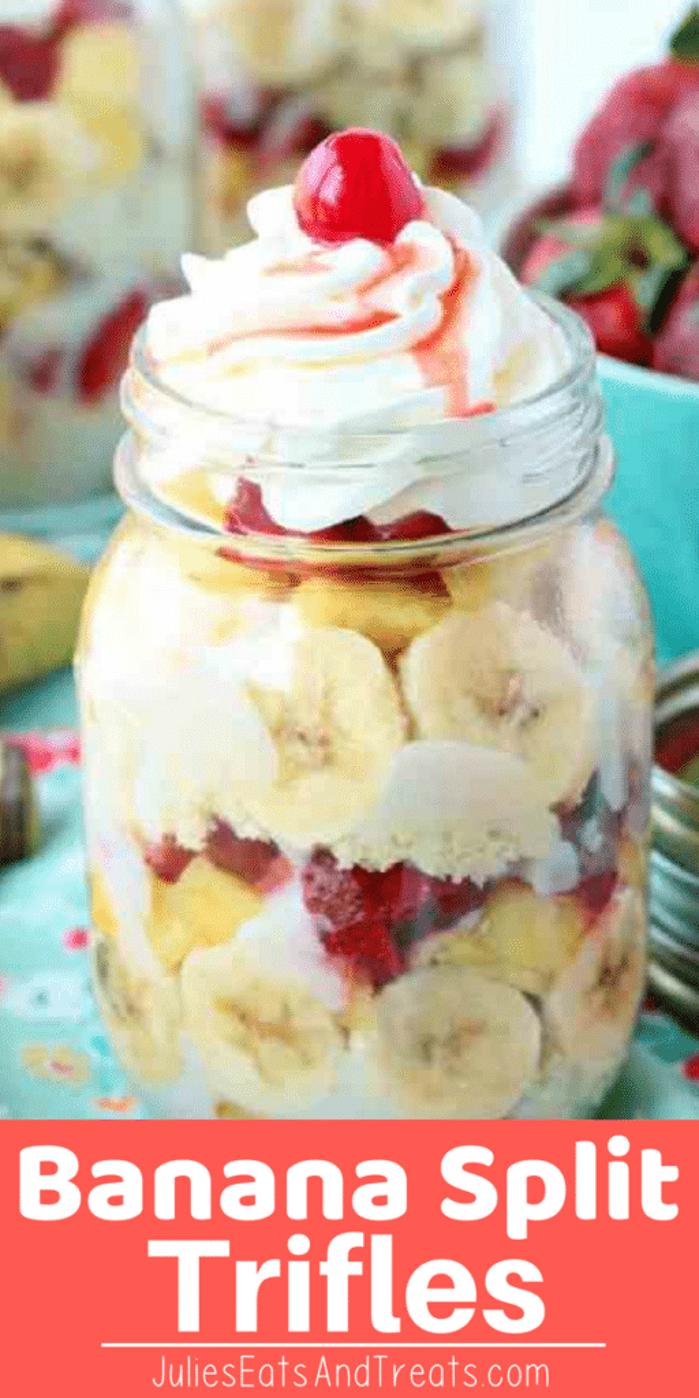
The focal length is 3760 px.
how wide is the whipped cream swirl at (352, 358), more than 6 inches? (Y/N)
Answer:
N
How far should the jaws open to grab the glass jar at (367, 772)?
Answer:
3.6 inches
Find the true width of the fresh strawberry at (608, 275).
Answer:
1.1 inches
What's the grasp width for the strawberry piece at (381, 911)?
Answer:
0.7 inches
Jaw opening for the maraschino cherry at (355, 189)?
Answer:
0.8 inches
Actual length of the banana slice at (326, 736), please.
Answer:
1.4 inches
